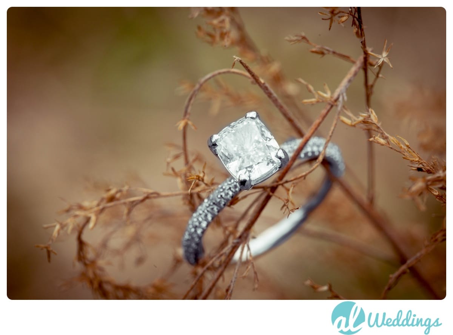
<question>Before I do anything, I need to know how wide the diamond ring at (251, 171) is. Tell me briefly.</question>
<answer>It measures about 18 mm.</answer>
